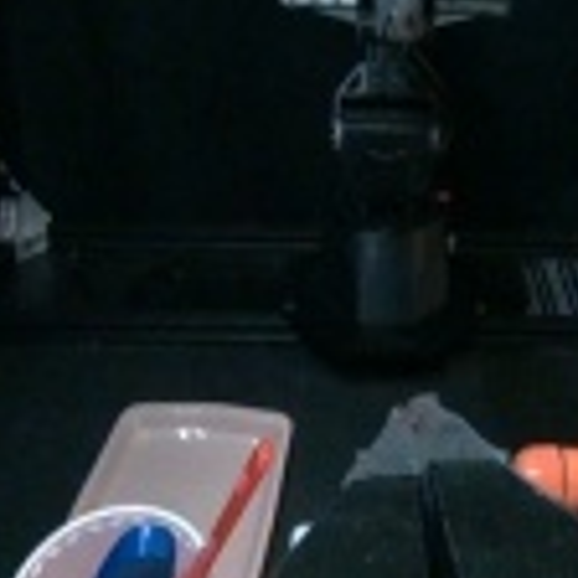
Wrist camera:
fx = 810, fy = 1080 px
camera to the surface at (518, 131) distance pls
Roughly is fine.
36 in

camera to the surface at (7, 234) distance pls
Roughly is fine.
38 in

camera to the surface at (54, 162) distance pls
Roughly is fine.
39 in

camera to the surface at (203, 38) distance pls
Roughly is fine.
37 in

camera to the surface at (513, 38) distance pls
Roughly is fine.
34 in

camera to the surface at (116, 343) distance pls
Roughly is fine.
31 in

